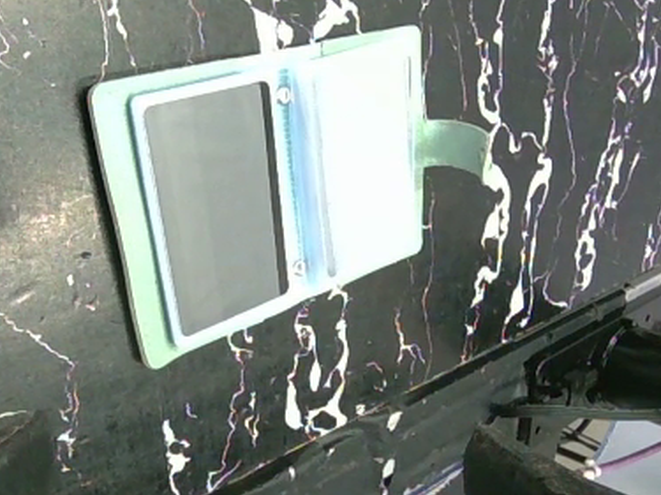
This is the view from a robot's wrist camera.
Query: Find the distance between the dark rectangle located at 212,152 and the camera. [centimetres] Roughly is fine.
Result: Around 25 centimetres
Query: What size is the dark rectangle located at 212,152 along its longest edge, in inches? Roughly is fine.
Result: Around 3 inches
